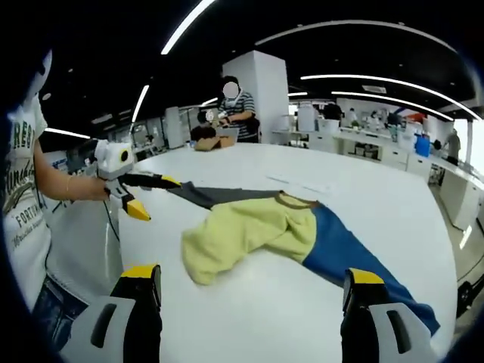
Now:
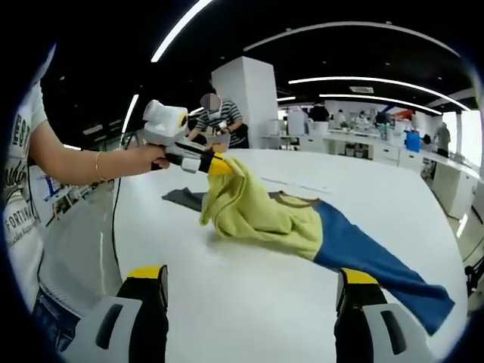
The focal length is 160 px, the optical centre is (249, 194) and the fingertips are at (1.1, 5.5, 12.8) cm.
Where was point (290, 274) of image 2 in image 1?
[279, 276]
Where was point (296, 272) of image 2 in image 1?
[287, 274]
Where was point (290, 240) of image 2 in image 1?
[282, 241]
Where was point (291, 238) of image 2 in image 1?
[284, 239]
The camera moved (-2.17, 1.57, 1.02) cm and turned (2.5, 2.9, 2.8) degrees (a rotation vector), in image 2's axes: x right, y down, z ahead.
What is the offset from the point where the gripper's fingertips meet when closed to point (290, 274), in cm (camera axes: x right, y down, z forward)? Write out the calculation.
In image 1: (279, 276)
Lens distortion: too large to triangulate
Depth: about 21.2 cm
Right of the camera: about 6.1 cm
Down from the camera: about 12.1 cm
From the fingertips = (right, down, depth) - fingertips = (6.1, 12.1, 21.2) - (1.1, 5.5, 12.8) = (5.0, 6.6, 8.4) cm
Would the fingertips close on that exact spot? no
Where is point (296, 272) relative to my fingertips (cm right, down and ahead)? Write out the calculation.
In image 1: (287, 274)
Lens distortion: too large to triangulate
Depth: about 21.4 cm
Right of the camera: about 7.1 cm
Down from the camera: about 11.9 cm
From the fingertips = (right, down, depth) - fingertips = (7.1, 11.9, 21.4) - (1.1, 5.5, 12.8) = (6.0, 6.4, 8.6) cm
Would the fingertips close on that exact spot? no
